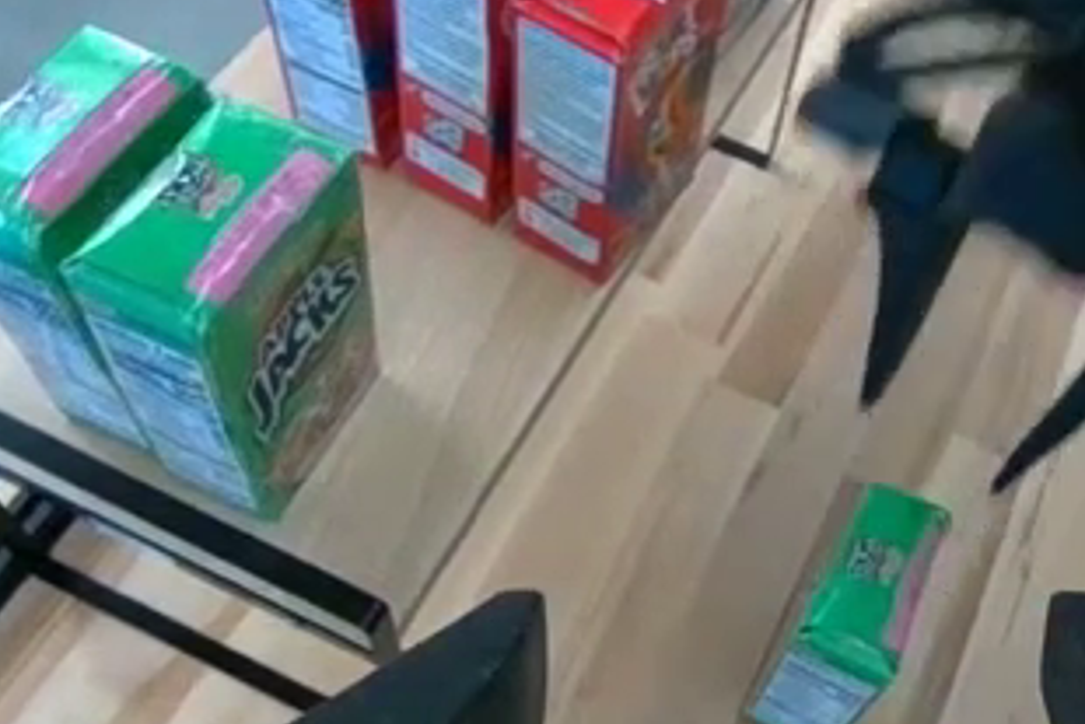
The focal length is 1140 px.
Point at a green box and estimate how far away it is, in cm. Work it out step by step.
Position in the image: (834, 669)
Endpoints: (810, 596), (904, 643)
Size in the image = √((904 − 810)² + (643 − 596)²) = 105 px
Real size ≈ 3.8 cm
Distance = focal length × real size / size in the image = 1140 × 3.8 / 105 = 41.3 cm
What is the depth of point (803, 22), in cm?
70.3
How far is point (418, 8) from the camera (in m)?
0.380
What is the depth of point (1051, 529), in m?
0.593
